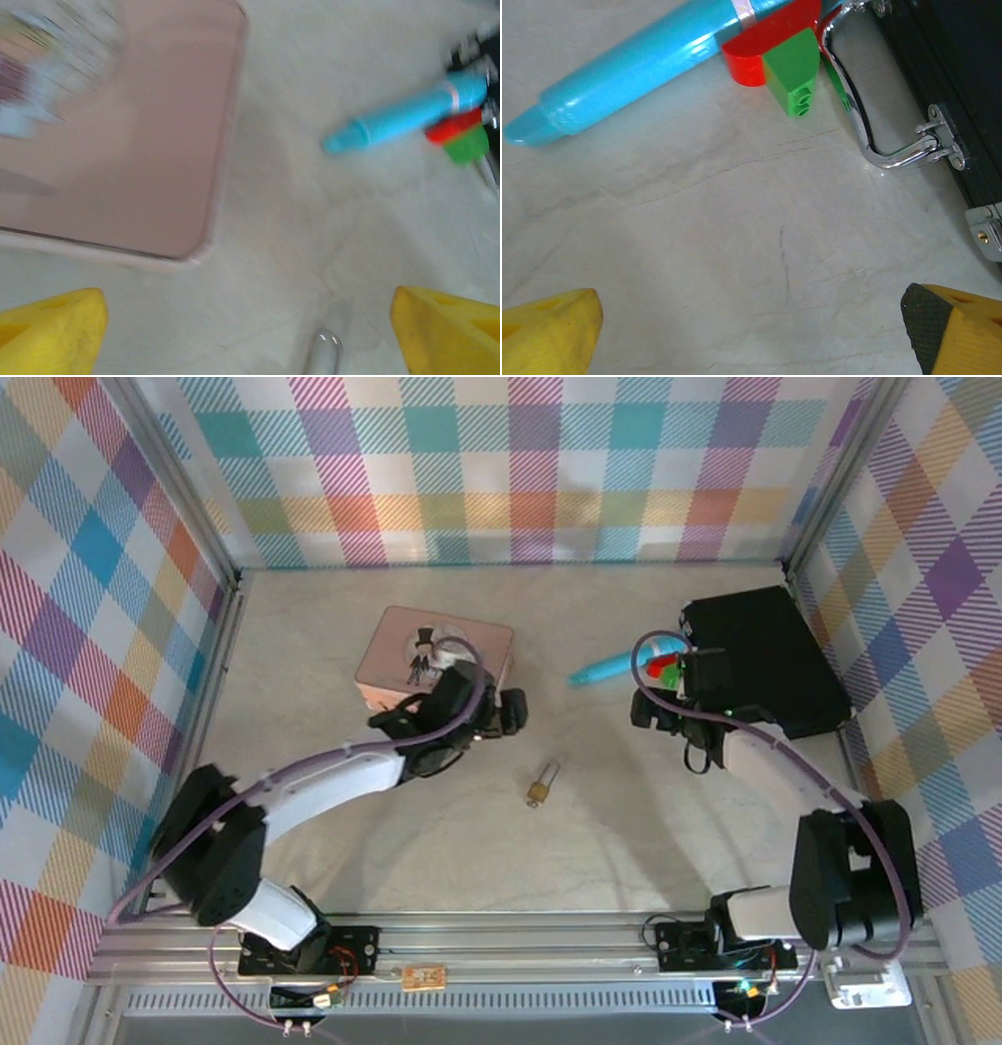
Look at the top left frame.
(1) dist the pink illustrated tin located at column 117, row 139 to pixel column 81, row 253 in cm?
Solution: 5.5 centimetres
(2) Estimate the camera's range to the pink illustrated tin located at column 117, row 139. [cm]
Solution: 14.9 centimetres
(3) Would you say pixel column 81, row 253 or pixel column 463, row 340 is farther from the camera?
Solution: pixel column 81, row 253
(4) If I'm looking through this camera, how far away is pixel column 14, row 55 in cm?
Solution: 14.6 centimetres
